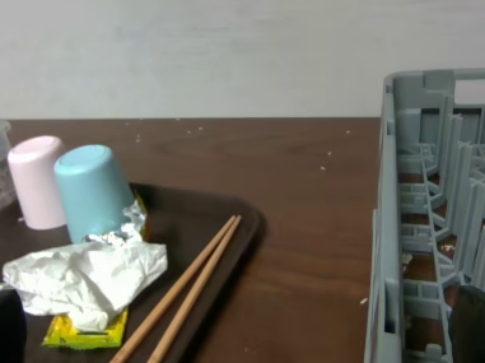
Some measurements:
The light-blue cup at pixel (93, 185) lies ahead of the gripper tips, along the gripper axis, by 10.5 in.
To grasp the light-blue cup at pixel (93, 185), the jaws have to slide left.
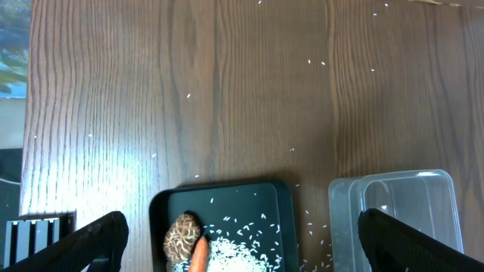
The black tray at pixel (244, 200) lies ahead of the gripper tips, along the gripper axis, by 8.4 in.
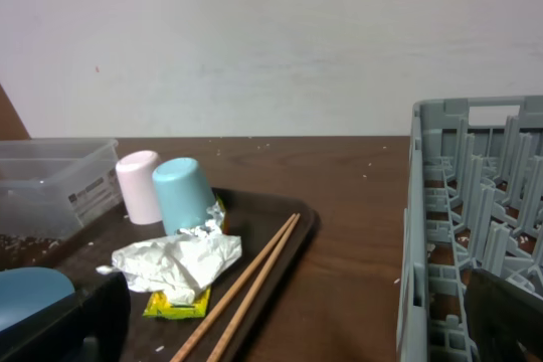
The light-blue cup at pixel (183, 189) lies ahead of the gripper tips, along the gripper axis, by 10.5 in.
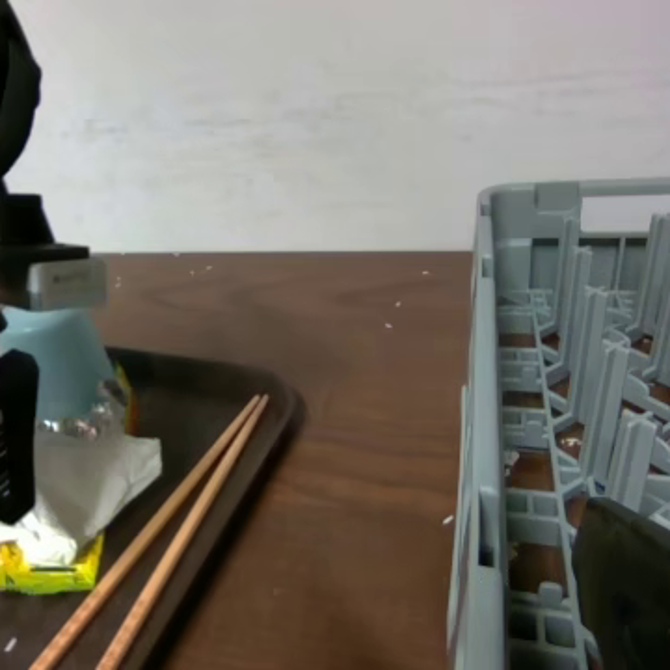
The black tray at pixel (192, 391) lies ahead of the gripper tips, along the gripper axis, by 12.1 in.
